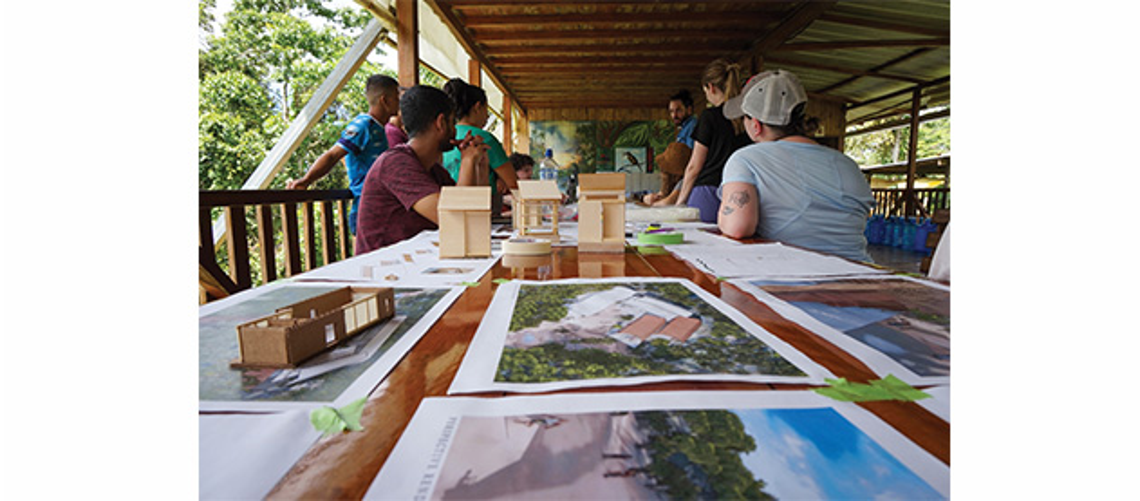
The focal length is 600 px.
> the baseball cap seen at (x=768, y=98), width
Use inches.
6.3 inches
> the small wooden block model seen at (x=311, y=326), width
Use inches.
2.5 inches
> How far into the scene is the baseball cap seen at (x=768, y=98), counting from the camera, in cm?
180.7 centimeters
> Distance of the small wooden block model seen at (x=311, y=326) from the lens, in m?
0.700 meters
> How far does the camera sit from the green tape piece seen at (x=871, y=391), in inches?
24.4 inches
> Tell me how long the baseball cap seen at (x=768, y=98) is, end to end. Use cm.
24.7 centimeters
